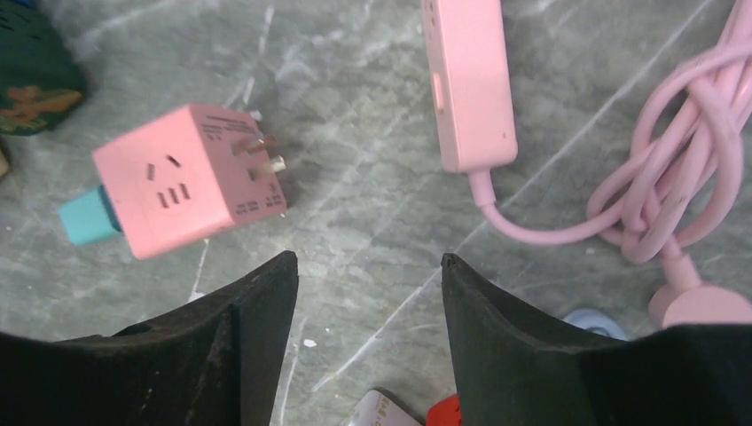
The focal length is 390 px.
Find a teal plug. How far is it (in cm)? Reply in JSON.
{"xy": [87, 213], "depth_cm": 19.9}
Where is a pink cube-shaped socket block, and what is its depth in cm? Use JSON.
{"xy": [186, 186], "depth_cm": 17.5}
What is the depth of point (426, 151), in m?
0.212
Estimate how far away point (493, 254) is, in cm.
21.3
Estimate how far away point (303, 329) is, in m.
0.241
